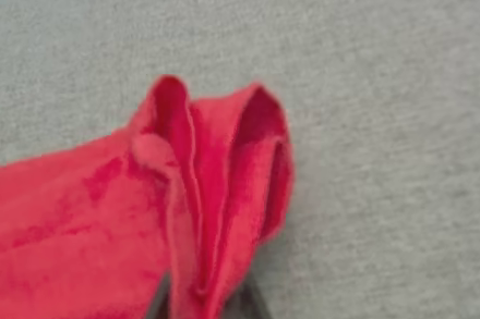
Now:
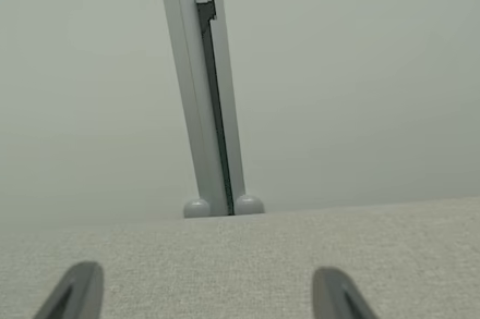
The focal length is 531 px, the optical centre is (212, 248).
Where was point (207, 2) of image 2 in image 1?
out of view
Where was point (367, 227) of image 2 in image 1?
out of view
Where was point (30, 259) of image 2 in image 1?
out of view
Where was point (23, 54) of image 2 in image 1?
out of view
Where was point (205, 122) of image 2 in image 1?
out of view
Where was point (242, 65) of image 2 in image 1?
out of view
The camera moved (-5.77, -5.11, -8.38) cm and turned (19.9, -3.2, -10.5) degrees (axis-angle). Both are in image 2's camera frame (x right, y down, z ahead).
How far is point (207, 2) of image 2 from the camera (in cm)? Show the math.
Match in image 1: out of view, so can't triangulate
Depth ≈ 59.5 cm
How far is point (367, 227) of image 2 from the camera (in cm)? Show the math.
Match in image 1: out of view, so can't triangulate
Depth ≈ 37.3 cm
